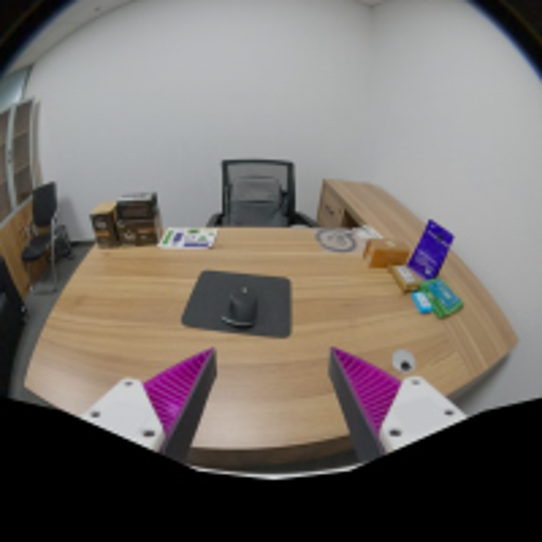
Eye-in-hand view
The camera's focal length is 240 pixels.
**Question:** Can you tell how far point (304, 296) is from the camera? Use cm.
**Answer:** 62.2 cm or so.

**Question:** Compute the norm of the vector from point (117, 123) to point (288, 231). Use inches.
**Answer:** Estimated: 68.9 in.

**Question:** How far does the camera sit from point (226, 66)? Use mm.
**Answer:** Maybe 1228 mm.

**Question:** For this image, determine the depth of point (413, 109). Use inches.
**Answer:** Point (413, 109) sits about 41.1 in away.

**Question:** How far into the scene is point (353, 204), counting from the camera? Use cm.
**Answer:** Estimated at 122.6 cm.

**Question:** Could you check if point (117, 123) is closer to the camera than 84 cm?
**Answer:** no

